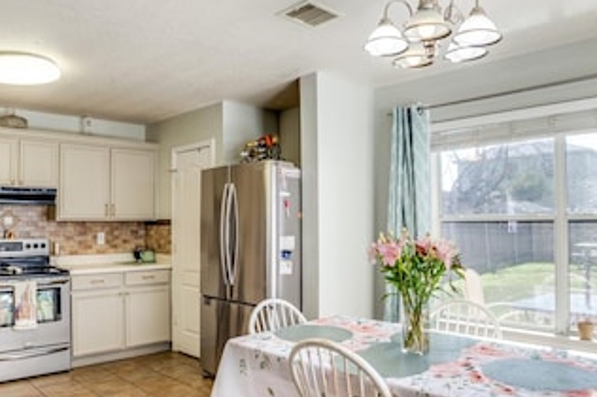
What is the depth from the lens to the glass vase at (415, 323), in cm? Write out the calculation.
Edges: (415, 300), (414, 353)
True size parallel to the image plane ≈ 24.0 cm
Apparent size = √((415 - 414)² + (353 - 300)²) = 53 px
Focal length ≈ 510 px
Depth = focal length × true size / apparent size = 510 × 24.0 / 53 = 230.9 cm
